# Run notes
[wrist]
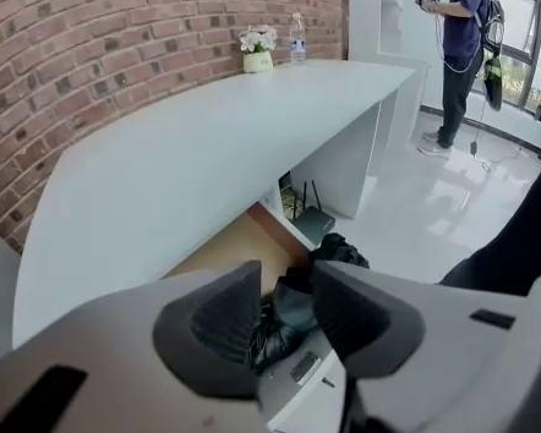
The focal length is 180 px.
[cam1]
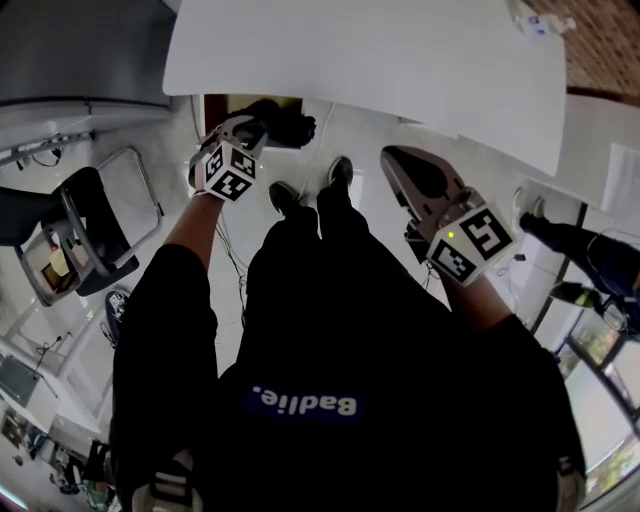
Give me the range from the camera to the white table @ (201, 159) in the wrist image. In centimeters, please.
Depth: 20.9 cm.
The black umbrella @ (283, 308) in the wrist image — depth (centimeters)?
The depth is 24.7 cm.
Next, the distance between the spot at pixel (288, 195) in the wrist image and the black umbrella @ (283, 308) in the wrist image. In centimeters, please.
Straight line: 87.8 cm.
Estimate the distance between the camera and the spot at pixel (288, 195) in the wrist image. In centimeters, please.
It's roughly 108.4 cm from the lens.
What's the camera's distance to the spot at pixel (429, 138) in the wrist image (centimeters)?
126.6 cm from the camera.
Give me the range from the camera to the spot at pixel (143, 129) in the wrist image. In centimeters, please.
It's 32.7 cm away.
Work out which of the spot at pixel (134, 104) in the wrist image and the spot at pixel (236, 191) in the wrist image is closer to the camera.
the spot at pixel (236, 191) in the wrist image
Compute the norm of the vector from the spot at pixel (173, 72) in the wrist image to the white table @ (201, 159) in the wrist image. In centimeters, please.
Best guess: 55.6 cm.
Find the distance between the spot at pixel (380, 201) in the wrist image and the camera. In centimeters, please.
I'd say 101.0 cm.
